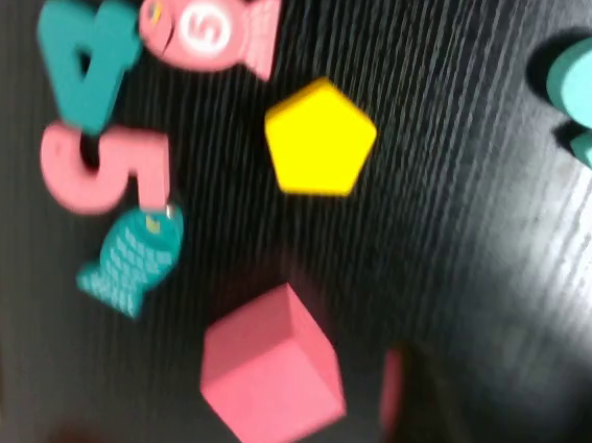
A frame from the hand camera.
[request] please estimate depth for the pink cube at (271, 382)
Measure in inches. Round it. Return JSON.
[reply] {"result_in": 8}
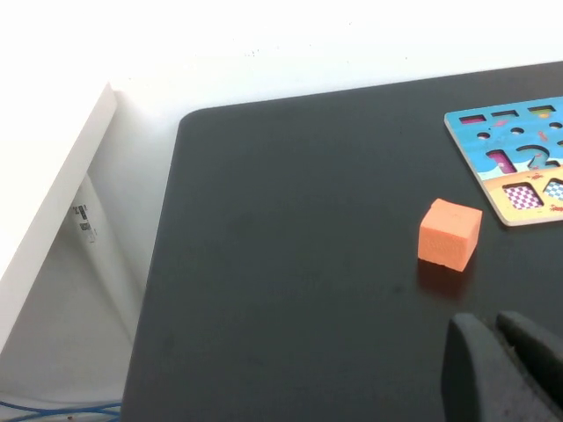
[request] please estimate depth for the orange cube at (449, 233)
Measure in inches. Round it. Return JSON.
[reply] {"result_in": 16}
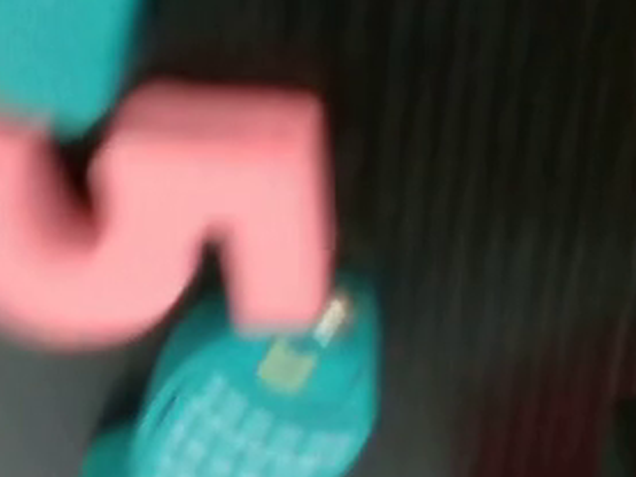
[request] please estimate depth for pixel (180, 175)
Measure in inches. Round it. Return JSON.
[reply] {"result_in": 5}
